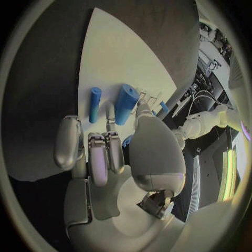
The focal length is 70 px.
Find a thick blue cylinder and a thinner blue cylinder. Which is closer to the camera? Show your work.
Thick blue cylinder: pixel (126, 103), depth ≈ 11.1 cm
Thinner blue cylinder: pixel (94, 104), depth ≈ 9.1 cm
Depths: 9.1 < 11.1
Closer to the camera: thinner blue cylinder
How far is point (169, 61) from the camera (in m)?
0.125
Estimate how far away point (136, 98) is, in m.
0.107
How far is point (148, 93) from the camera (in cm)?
17.5
